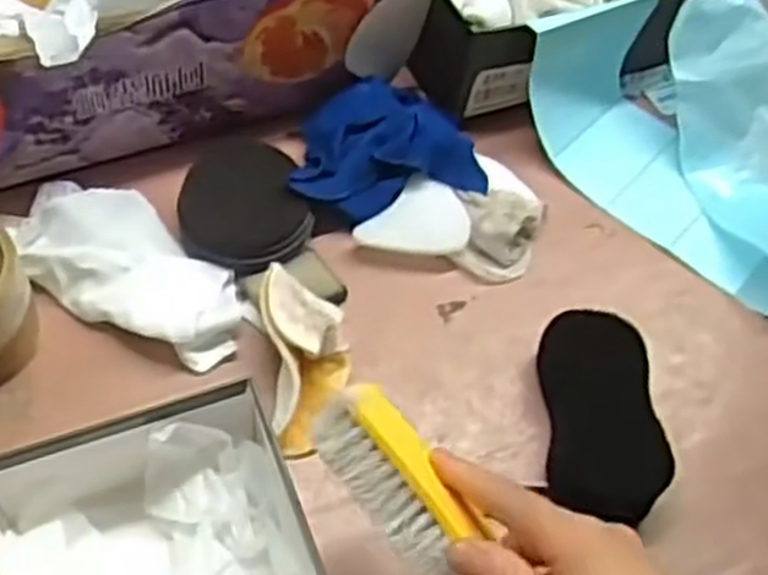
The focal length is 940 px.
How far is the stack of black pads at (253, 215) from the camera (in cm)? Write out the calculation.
Edges: (243, 138), (243, 277)
Actual size: about 9.5 cm
Size in pixels = 277 - 138 = 139 px
Depth = focal length * actual size / size in pixels = 940 * 9.5 / 139 = 64.2 cm
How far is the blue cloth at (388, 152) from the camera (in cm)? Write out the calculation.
Edges: (289, 180), (487, 180)
Actual size: about 14.2 cm
Size in pixels = 487 - 289 = 198 px
Depth = focal length * actual size / size in pixels = 940 * 14.2 / 198 = 67.4 cm
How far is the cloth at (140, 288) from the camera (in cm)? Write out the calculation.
Edges: (38, 189), (226, 360)
Actual size: about 17.0 cm
Size in pixels = sqrt((226 - 38)^2 + (360 - 189)^2) = 254 px
Depth = focal length * actual size / size in pixels = 940 * 17.0 / 254 = 62.9 cm
